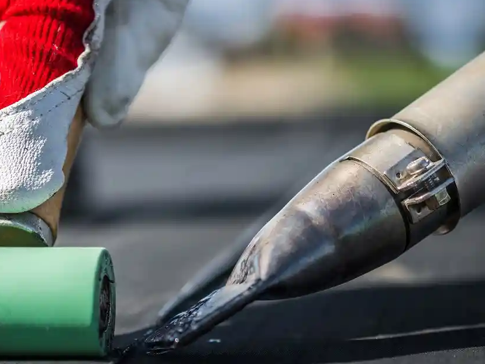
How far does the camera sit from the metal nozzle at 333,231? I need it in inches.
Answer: About 12.0 inches from the camera.
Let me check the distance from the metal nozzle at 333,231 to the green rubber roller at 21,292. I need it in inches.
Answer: Close to 2.9 inches.
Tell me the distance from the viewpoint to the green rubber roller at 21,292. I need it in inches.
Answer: Looks like 11.7 inches.
